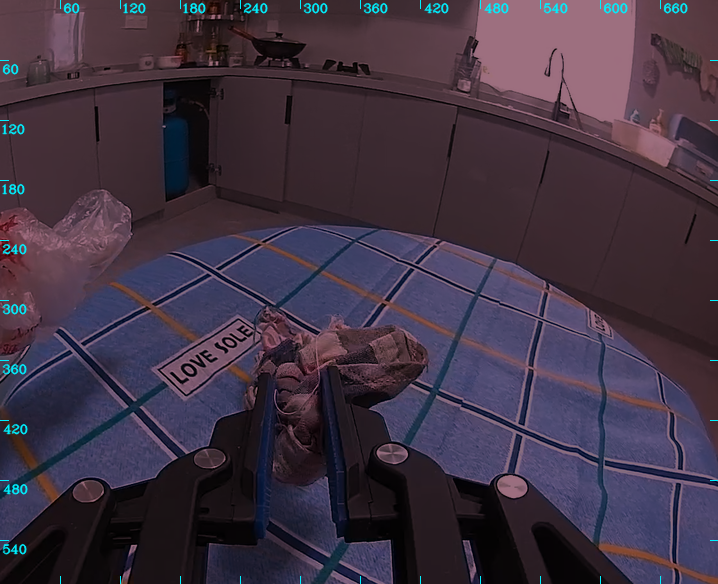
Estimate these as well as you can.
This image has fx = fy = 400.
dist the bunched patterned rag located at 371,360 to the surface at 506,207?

175.0 cm

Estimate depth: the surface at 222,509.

6.4 cm

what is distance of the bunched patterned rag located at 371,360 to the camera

13.6 cm

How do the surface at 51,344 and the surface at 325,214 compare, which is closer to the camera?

the surface at 51,344

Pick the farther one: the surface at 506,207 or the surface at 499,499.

the surface at 506,207

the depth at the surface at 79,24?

130.2 cm

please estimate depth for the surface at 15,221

13.0 cm

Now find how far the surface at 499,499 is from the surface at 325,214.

203.7 cm

